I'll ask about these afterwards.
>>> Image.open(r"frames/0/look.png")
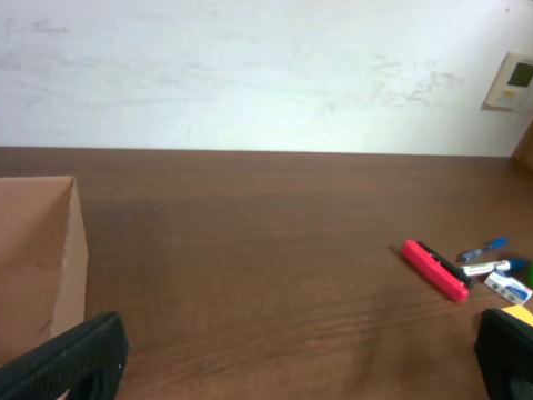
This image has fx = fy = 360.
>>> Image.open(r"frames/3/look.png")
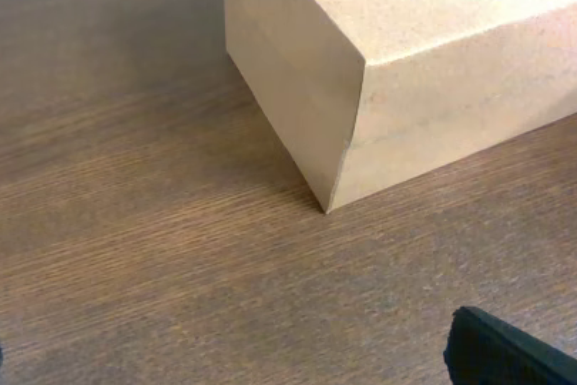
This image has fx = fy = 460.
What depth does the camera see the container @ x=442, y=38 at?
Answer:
0.152 meters
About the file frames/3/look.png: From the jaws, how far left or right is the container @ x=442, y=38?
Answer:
Right: 0.071 meters
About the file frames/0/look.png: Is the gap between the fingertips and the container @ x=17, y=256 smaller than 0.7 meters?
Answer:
Yes
